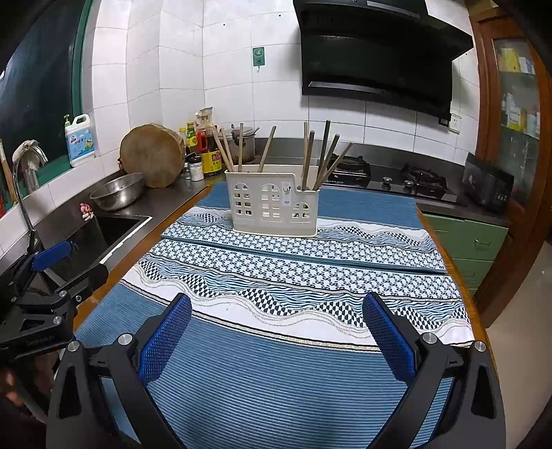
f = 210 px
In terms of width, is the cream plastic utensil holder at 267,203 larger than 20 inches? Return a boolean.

False

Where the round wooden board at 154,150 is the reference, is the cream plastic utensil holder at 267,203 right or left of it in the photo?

Right.

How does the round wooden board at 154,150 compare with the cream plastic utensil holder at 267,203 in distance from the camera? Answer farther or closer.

Farther.

